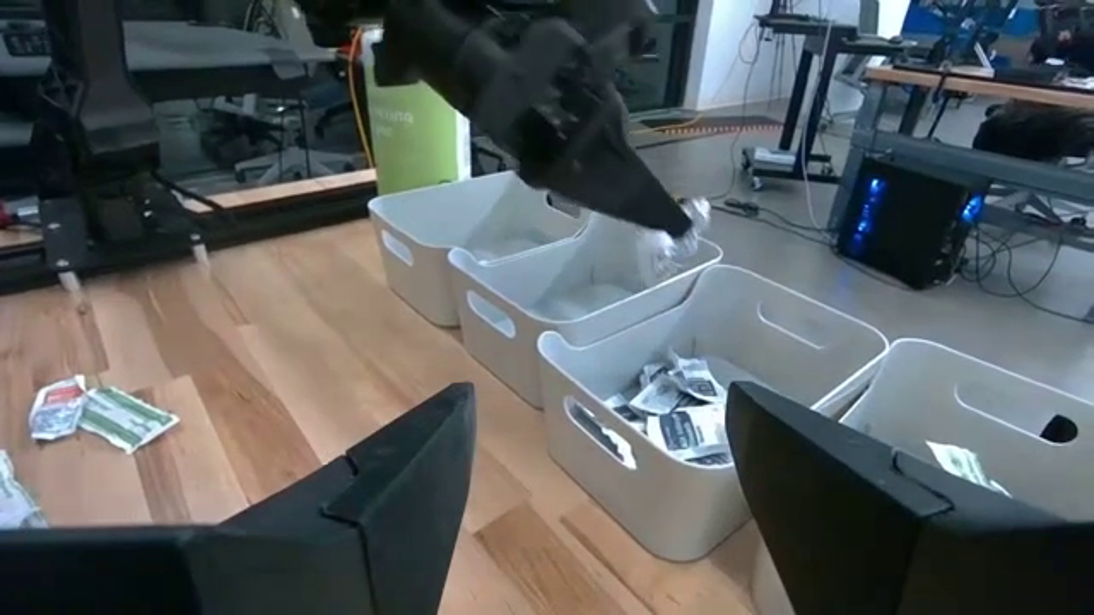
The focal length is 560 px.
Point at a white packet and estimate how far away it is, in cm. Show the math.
Location: (58, 400)
Opposite edges: (33, 407), (82, 407)
Size in the image = 82 − 33 = 49 px
Real size ≈ 3.2 cm
Distance = focal length × real size ÷ size in the image = 560 × 3.2 ÷ 49 = 36.6 cm
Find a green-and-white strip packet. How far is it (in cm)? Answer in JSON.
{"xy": [120, 417], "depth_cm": 36.5}
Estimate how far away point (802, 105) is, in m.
3.76
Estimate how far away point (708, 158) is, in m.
4.09
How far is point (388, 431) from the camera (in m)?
0.08
